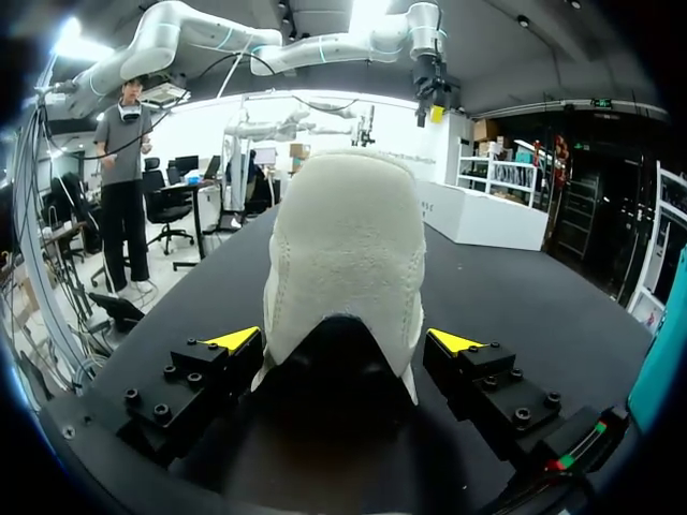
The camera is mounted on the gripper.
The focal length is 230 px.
Which is further into the scene, the spot at pixel (378, 361) or the spot at pixel (261, 224)? Answer in a sentence.
Of the spot at pixel (378, 361) and the spot at pixel (261, 224), the one with the larger depth is the spot at pixel (261, 224).
how far is it the spot at pixel (353, 248) to the spot at pixel (261, 224)
Round it. Answer in a sentence.
The estimated distance from the spot at pixel (261, 224) to the spot at pixel (353, 248) is 41 centimeters.
I'm checking: the spot at pixel (321, 282) further than 20 centimeters from the camera?
No
